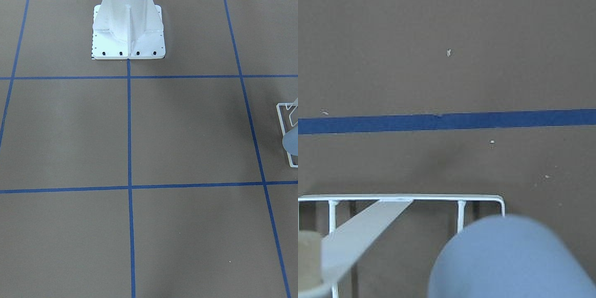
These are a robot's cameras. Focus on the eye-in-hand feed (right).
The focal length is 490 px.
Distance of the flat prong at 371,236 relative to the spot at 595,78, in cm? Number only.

18

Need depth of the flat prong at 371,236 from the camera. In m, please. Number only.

0.21

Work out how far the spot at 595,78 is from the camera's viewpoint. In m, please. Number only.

0.30

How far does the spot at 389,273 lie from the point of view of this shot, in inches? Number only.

13

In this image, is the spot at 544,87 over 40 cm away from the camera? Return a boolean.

false

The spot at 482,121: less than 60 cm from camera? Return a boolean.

true

